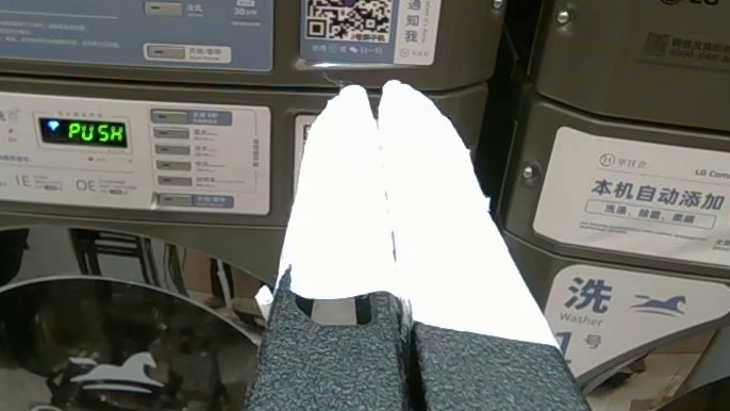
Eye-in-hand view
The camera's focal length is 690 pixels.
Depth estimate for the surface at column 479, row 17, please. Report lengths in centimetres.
50.5
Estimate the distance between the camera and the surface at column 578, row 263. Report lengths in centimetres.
60.2
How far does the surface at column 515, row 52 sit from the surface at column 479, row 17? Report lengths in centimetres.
7.1
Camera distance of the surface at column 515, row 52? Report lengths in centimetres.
56.4
